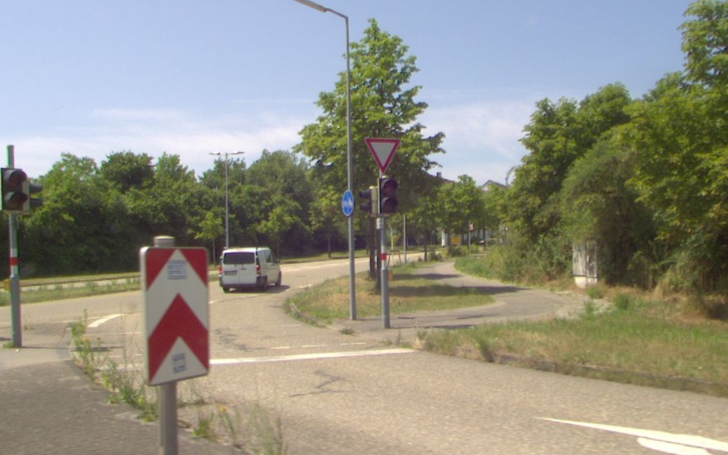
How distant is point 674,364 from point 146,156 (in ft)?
236

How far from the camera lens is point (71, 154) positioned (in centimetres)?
6567

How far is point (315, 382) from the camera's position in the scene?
8925mm

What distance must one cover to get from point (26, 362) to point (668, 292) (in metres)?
15.1

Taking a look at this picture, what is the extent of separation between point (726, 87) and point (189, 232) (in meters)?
61.0

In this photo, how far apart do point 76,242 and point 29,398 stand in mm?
58750

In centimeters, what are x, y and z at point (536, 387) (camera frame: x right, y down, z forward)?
(205, 183, 853)

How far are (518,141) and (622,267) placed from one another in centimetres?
835

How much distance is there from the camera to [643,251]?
65.4 ft

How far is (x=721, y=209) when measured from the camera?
14511mm

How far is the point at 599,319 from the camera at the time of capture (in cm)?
1485

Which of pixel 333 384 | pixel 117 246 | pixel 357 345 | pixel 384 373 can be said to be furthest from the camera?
pixel 117 246

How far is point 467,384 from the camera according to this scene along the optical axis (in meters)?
8.73

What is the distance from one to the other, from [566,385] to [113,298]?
23035mm

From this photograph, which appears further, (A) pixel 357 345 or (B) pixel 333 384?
(A) pixel 357 345

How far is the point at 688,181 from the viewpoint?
15810 mm

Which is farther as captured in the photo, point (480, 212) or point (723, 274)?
point (480, 212)

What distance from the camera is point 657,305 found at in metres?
17.1

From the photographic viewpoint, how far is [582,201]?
1989cm

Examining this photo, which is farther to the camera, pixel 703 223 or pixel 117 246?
pixel 117 246

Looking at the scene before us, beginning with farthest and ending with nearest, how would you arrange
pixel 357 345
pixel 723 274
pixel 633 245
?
pixel 633 245, pixel 723 274, pixel 357 345

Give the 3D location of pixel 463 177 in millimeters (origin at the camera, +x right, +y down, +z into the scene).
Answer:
(10101, -4852, 74196)

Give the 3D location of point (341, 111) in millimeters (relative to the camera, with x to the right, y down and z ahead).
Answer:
(-767, -3801, 24891)
